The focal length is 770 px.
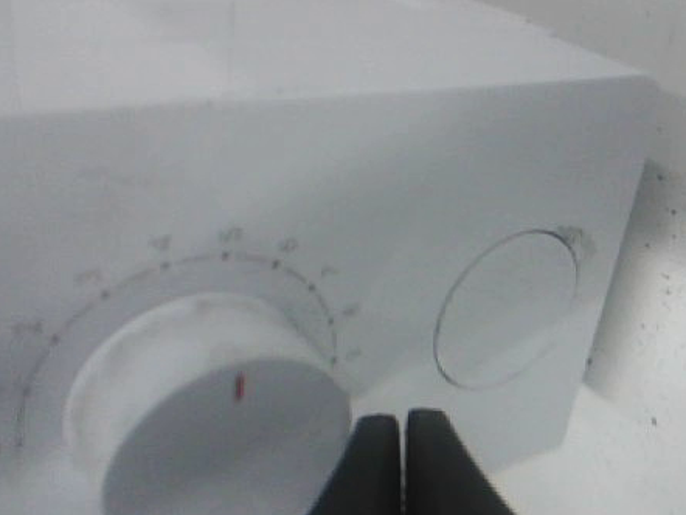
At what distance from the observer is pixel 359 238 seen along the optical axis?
115mm

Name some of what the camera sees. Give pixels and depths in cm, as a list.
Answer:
- white dial (221, 428): 9.8 cm

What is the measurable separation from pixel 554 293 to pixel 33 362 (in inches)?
3.68

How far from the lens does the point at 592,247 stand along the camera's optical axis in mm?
147

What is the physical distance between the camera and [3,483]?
0.332 feet

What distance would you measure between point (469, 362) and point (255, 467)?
0.173 feet

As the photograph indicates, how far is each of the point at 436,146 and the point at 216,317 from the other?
41 mm

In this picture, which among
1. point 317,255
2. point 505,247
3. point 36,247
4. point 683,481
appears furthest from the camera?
point 683,481

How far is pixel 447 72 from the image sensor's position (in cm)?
12.1

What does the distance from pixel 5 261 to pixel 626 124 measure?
10.3 centimetres

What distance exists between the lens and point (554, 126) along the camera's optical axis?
0.127 metres

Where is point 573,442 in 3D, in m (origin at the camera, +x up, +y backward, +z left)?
(-0.046, -0.189, -0.057)

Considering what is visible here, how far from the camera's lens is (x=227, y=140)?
0.096m

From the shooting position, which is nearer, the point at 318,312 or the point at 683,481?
the point at 318,312

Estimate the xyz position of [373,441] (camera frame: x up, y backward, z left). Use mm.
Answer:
(-25, -105, -4)

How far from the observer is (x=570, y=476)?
190mm

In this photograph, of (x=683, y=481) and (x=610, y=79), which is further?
(x=683, y=481)

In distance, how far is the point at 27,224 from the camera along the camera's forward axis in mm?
88
